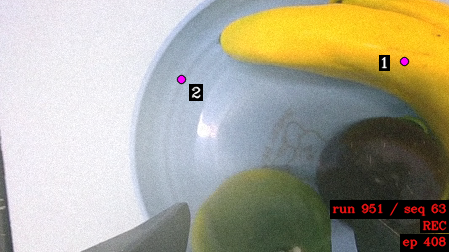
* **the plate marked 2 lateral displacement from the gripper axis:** 0.048 metres to the left
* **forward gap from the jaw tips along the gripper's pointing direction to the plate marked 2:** 0.076 metres
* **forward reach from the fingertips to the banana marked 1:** 0.038 metres
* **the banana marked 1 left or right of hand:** right
